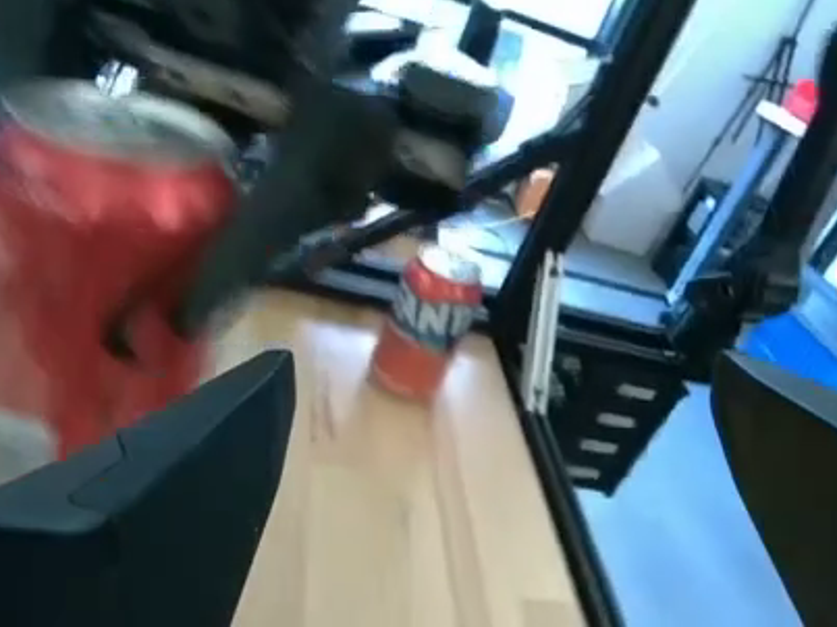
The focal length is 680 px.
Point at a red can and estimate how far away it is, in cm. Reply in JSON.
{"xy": [439, 297], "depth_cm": 51.8}
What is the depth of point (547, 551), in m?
0.480
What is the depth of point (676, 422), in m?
2.333
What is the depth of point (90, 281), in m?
0.158
